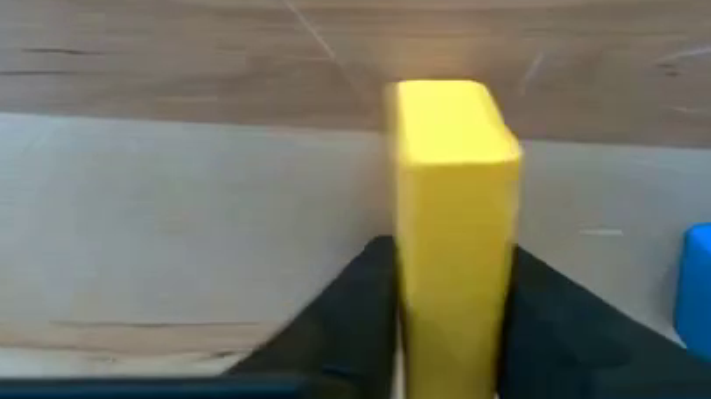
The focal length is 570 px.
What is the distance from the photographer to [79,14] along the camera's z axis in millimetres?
88

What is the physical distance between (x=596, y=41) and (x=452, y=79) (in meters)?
0.026

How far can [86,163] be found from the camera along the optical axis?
0.330ft

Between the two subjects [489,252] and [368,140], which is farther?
[368,140]

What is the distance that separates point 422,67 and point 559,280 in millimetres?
41

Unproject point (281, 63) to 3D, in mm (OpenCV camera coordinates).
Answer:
(-12, -23, 94)

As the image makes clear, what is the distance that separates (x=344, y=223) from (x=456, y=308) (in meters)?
0.033

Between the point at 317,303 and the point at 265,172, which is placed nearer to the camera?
the point at 317,303

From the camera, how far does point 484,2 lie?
90mm

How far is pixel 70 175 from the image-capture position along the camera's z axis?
102mm

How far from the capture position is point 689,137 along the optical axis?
0.345ft

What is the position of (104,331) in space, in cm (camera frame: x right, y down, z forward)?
(-5.1, 2.7, 12.0)

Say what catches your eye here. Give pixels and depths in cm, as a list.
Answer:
- yellow block (449, 247): 8.0 cm

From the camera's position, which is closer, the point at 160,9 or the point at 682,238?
the point at 160,9

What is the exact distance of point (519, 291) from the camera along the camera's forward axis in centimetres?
8.2

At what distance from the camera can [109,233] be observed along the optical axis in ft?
0.354

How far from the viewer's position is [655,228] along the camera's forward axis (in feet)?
0.380

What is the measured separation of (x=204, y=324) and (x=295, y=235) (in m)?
0.029
